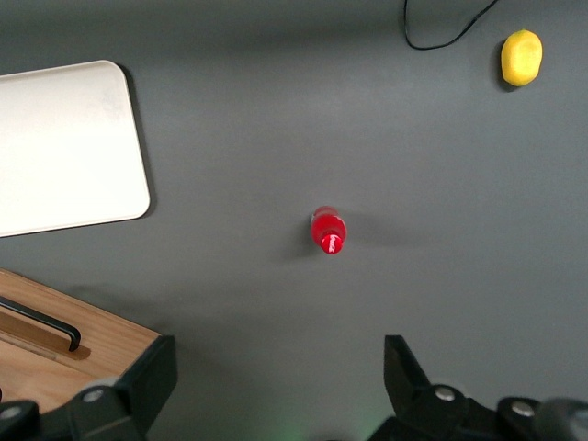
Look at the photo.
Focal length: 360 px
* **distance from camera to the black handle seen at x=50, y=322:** 53.4 cm
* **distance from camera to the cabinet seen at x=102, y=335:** 60.3 cm
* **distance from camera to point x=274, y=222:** 64.1 cm
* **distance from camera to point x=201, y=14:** 58.3 cm
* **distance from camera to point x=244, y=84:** 60.1 cm
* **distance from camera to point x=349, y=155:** 62.0 cm
